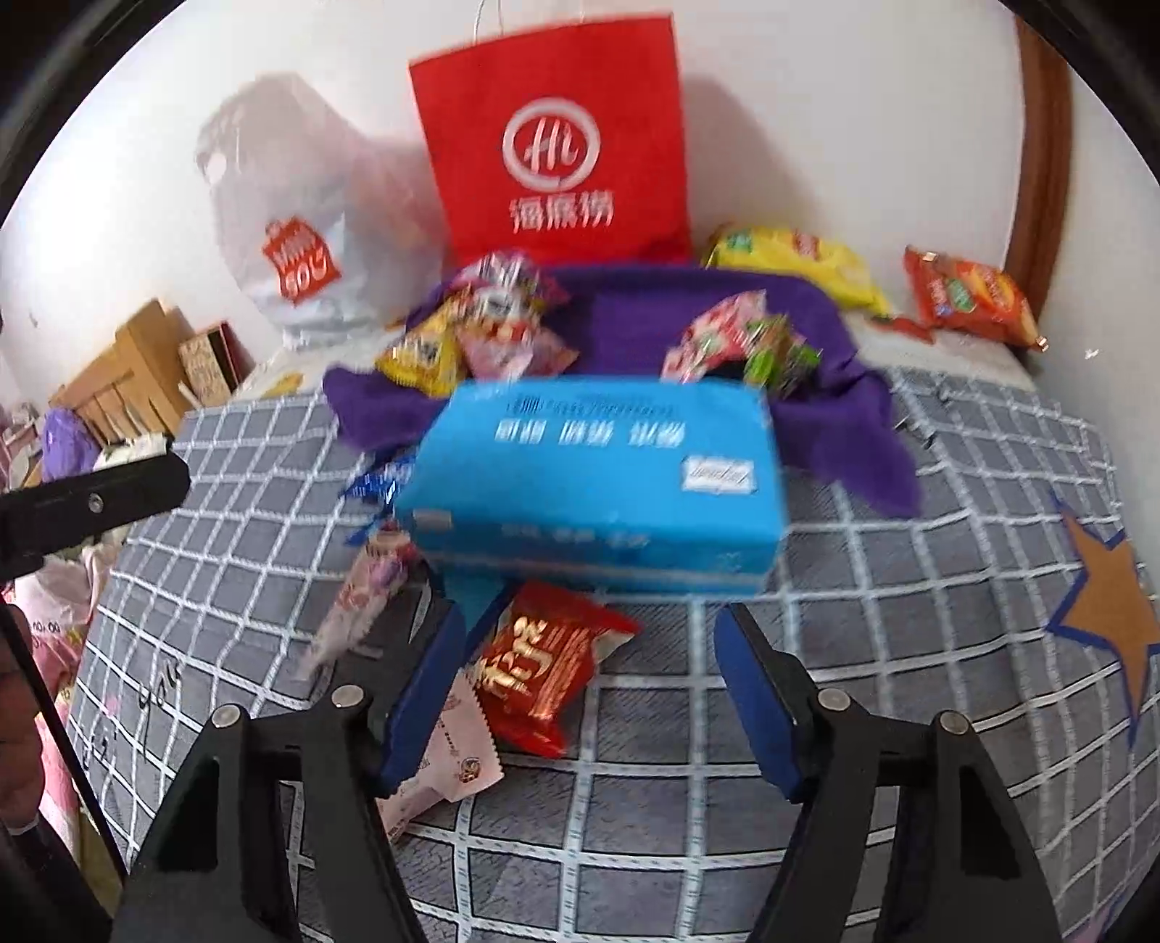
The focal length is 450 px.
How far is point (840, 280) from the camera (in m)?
0.337
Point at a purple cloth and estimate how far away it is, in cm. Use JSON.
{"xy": [626, 315], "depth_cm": 35.5}
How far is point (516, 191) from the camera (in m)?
0.329
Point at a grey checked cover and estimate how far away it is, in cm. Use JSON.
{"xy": [654, 833], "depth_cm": 12.3}
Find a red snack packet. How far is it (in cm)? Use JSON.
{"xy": [553, 636], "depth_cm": 16.3}
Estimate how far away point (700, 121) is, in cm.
33.6
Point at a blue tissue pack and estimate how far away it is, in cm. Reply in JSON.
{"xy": [650, 486], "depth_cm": 16.2}
